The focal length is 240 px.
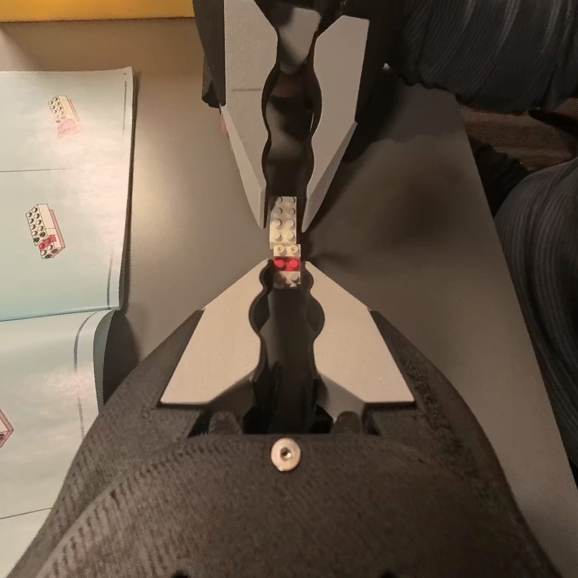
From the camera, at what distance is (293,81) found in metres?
0.167

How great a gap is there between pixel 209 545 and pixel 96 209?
0.188 meters

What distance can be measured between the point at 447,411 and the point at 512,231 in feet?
0.836

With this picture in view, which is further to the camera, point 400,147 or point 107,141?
point 400,147

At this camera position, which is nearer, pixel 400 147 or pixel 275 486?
pixel 275 486

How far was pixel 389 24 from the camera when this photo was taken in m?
0.116

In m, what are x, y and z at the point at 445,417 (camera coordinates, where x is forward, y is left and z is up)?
(0.061, -0.039, -0.032)

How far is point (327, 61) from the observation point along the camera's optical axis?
0.119 meters

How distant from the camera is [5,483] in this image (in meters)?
0.107

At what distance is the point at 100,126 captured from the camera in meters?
0.178

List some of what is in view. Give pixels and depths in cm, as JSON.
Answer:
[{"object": "grey table", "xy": [391, 250], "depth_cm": 17.0}, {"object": "long white brick", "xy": [283, 219], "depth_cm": 15.0}, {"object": "open light-blue instruction booklet", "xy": [62, 187], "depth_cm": 16.0}, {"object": "red brick", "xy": [286, 265], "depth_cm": 14.5}]

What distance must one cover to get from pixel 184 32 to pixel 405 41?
19.2cm

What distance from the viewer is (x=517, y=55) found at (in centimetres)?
20.2

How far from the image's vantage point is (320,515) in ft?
0.138

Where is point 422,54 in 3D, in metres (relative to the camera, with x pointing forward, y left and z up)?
(0.206, -0.114, 0.199)

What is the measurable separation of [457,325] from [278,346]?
11.6 cm

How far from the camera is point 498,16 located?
18.7 cm

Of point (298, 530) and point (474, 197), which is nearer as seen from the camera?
point (298, 530)
